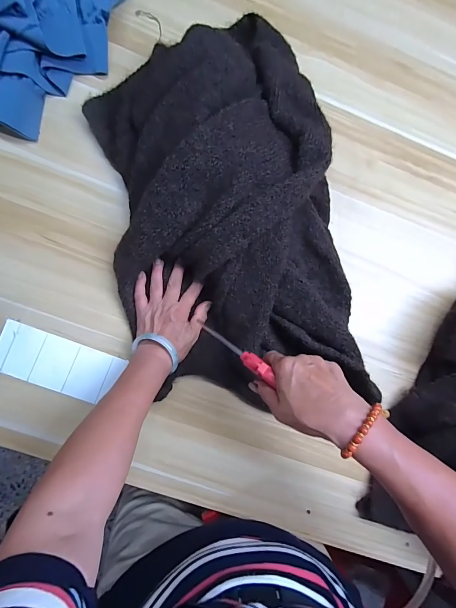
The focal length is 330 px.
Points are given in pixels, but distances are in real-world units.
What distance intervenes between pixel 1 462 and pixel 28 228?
3.309 feet

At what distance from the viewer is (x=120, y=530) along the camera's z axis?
52.8 centimetres

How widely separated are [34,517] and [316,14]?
0.79 meters

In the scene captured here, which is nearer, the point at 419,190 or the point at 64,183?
the point at 64,183

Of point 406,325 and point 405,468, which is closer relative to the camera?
point 405,468

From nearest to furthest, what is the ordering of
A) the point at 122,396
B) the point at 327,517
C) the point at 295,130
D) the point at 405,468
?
the point at 405,468
the point at 122,396
the point at 295,130
the point at 327,517

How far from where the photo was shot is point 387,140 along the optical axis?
0.57 m

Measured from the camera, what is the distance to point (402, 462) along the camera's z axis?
0.28 metres

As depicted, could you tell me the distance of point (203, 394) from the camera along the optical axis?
1.694 feet

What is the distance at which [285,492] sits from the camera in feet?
1.69

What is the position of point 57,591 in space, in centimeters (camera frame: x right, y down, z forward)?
(-11.8, 19.9, 22.5)

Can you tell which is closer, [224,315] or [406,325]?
[224,315]

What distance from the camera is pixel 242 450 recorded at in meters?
0.52

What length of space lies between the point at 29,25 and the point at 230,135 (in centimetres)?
32.3

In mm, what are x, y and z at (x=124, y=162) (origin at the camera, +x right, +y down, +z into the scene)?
(-148, -204, 468)

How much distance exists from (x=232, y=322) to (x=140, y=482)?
0.867ft

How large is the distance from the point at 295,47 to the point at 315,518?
2.556 ft

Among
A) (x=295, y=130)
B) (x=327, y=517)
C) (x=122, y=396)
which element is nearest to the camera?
(x=122, y=396)

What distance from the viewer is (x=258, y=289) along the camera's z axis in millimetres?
446

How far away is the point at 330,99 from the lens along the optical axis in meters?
0.55

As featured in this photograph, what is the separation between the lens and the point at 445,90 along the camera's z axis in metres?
0.57

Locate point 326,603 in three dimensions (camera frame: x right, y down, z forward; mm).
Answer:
(94, 287, 311)

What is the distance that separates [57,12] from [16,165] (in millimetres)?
223
